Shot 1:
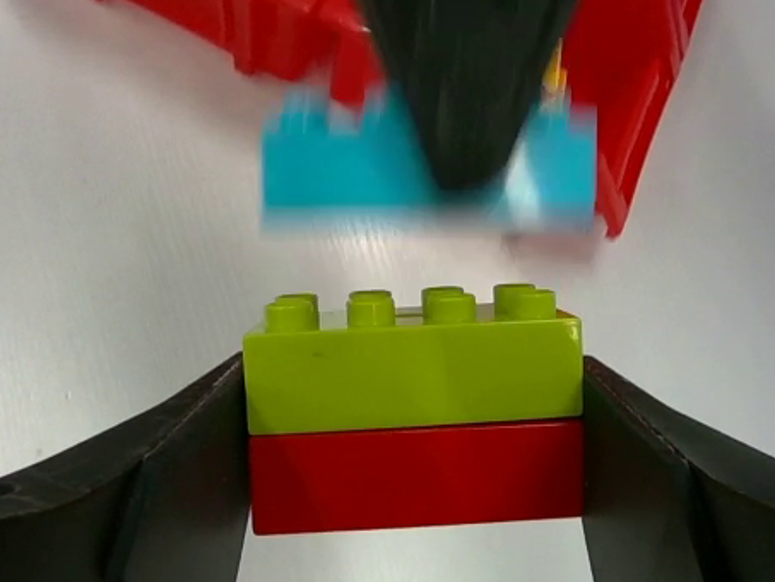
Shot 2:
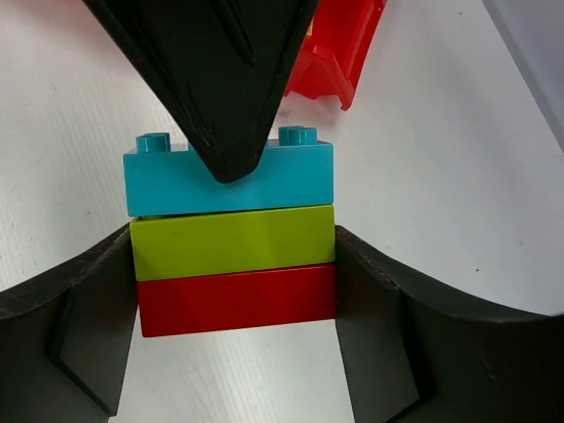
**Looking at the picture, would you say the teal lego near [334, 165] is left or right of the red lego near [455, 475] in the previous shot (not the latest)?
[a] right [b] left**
b

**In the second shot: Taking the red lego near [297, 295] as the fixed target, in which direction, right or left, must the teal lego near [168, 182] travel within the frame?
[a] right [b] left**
a

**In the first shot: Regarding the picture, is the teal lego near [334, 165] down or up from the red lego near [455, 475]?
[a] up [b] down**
a

